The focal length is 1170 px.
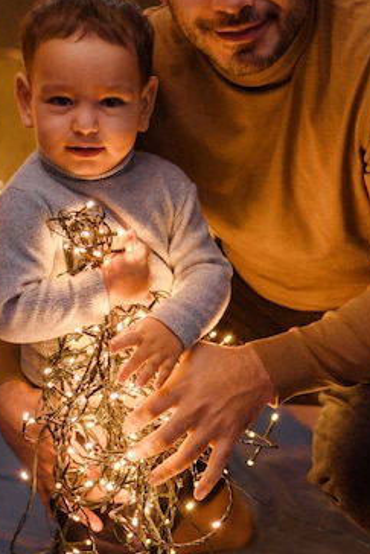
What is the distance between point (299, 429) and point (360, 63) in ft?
3.11

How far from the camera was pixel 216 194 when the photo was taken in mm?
1707

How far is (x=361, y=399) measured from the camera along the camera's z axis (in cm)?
159

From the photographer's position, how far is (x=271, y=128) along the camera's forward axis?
5.28ft

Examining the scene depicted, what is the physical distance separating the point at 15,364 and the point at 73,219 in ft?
1.00

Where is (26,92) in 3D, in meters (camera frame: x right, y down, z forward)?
(-0.20, -0.24, 1.48)

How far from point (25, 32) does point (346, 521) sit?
3.30ft

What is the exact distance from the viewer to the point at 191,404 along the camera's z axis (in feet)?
4.61

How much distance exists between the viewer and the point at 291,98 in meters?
1.58

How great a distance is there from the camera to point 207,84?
63.8 inches

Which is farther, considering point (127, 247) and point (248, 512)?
point (248, 512)

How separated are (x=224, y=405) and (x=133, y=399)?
11cm

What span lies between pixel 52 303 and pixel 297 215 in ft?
1.47

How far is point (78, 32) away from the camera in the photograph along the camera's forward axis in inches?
54.8

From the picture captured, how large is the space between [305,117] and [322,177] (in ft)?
0.29

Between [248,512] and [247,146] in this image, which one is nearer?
[247,146]

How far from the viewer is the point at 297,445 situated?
2.22m

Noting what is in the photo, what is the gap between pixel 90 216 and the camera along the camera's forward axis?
4.58ft

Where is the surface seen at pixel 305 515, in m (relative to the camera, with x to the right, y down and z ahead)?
(0.20, 0.40, 1.99)

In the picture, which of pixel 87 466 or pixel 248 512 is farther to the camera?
pixel 248 512

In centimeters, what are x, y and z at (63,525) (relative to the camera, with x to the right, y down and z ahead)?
(-15, 32, 148)
